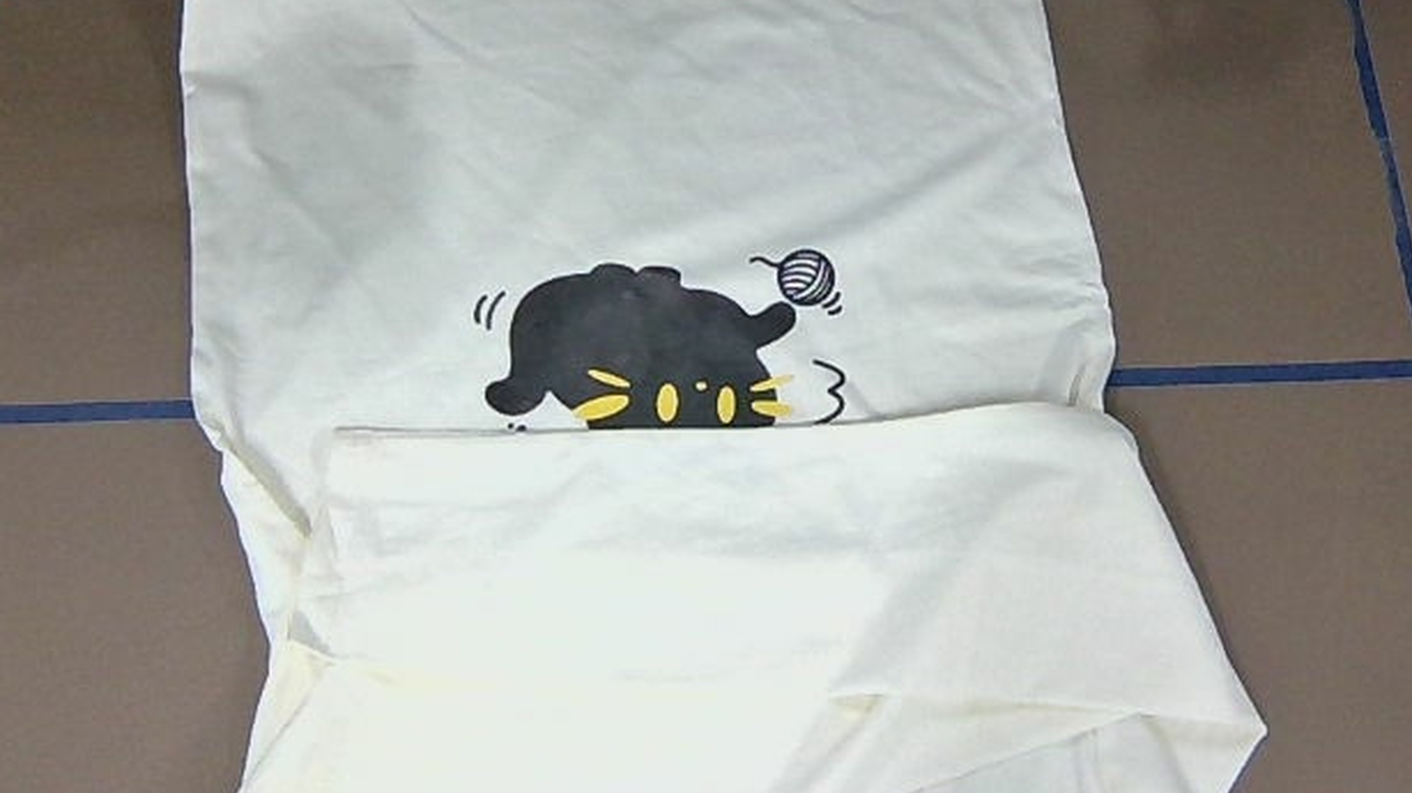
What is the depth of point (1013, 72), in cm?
92.2
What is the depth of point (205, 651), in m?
0.77
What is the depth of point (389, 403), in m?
0.82
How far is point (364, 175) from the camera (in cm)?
87.7
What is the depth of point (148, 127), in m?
0.88
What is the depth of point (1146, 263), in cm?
88.1
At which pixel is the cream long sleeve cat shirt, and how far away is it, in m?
(704, 534), 0.798 m
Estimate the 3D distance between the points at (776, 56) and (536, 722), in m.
0.39
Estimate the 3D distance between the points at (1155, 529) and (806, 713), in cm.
19.3
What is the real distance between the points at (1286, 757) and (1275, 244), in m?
0.27
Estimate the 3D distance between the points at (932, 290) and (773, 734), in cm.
24.4
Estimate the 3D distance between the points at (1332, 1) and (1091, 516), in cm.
36.9
